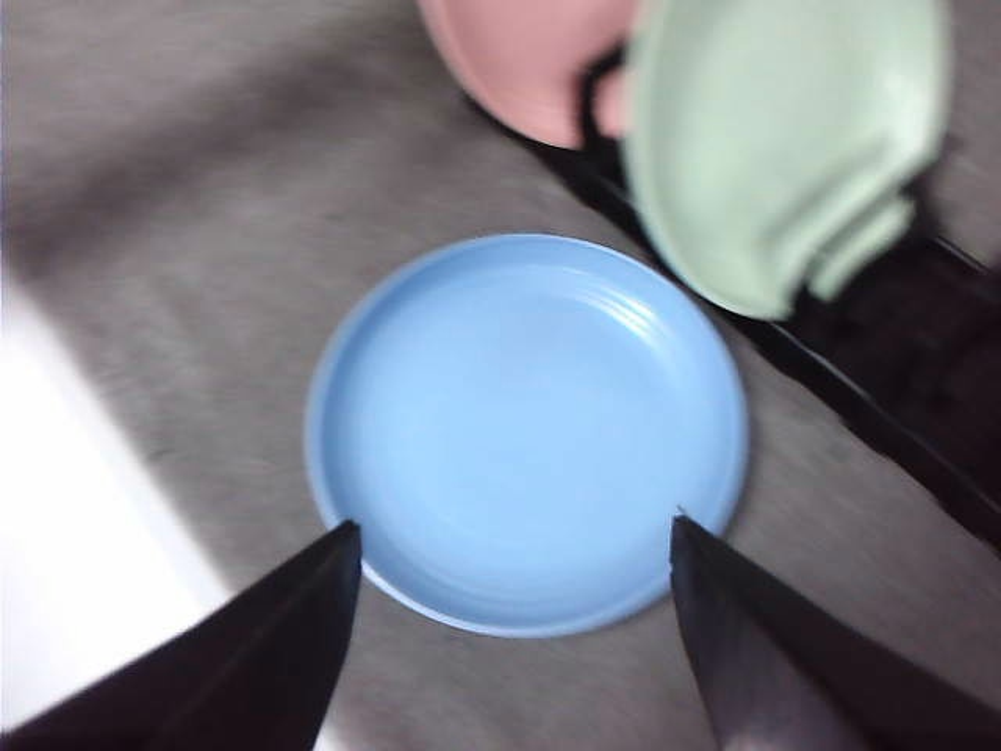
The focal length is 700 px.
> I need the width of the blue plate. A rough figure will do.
Around 20 centimeters, I'd say.
